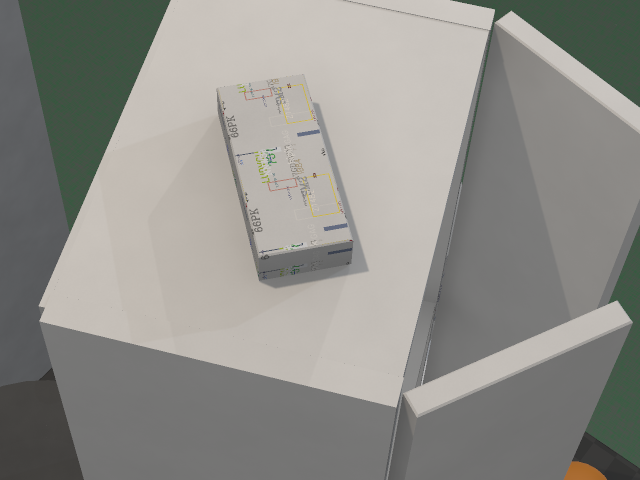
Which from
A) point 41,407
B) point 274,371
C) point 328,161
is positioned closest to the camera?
point 274,371

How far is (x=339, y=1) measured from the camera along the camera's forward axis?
770mm

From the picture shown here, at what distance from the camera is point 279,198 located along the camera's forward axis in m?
0.666

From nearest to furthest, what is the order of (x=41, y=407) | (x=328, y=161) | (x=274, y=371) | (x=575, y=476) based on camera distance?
1. (x=274, y=371)
2. (x=328, y=161)
3. (x=575, y=476)
4. (x=41, y=407)

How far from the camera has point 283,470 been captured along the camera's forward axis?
28.34 inches

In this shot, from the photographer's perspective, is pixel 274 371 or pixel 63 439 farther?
pixel 63 439

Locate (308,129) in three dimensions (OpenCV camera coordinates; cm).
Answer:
(-0.6, -5.6, 69.0)

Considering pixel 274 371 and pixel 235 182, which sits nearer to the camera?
pixel 274 371

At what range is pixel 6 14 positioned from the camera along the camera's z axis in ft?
4.895

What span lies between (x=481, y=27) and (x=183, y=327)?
250mm

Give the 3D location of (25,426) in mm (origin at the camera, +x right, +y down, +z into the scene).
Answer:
(-277, 175, 1278)

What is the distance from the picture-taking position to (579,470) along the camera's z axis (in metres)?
1.209

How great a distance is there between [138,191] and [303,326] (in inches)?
4.53

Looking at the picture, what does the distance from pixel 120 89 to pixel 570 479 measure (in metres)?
1.542

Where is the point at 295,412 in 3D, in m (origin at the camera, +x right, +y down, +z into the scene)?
(-0.012, 0.084, 0.660)

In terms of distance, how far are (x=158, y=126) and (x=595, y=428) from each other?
5.236ft

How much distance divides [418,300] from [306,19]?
0.191 meters

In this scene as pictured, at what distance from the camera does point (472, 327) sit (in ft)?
3.289

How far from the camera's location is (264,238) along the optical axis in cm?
65.2

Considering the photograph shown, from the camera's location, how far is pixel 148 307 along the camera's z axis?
0.655m

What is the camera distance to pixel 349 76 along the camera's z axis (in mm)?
739

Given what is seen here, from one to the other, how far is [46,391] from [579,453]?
20.01 inches

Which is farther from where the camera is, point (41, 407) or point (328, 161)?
point (41, 407)
